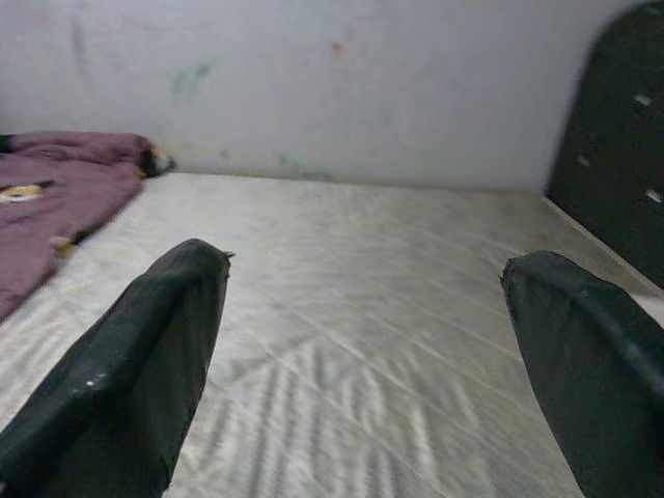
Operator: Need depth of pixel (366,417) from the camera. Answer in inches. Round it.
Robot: 22 inches.
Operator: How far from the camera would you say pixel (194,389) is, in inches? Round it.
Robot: 3 inches.
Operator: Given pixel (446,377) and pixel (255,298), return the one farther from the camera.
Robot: Pixel (255,298).
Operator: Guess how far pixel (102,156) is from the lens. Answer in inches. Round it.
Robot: 49 inches.
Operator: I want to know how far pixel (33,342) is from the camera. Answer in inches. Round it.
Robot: 26 inches.
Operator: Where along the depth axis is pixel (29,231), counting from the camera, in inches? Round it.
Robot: 35 inches.
